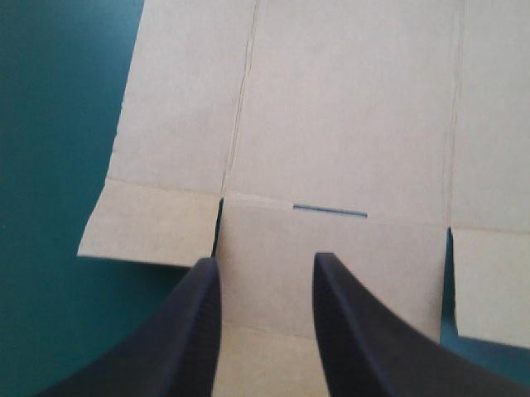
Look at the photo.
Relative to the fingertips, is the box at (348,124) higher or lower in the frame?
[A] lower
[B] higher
[B]
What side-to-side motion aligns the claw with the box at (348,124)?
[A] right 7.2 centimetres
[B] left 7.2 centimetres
[A]
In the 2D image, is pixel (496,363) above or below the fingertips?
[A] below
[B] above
[A]
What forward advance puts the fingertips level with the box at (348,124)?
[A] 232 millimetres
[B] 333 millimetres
[A]
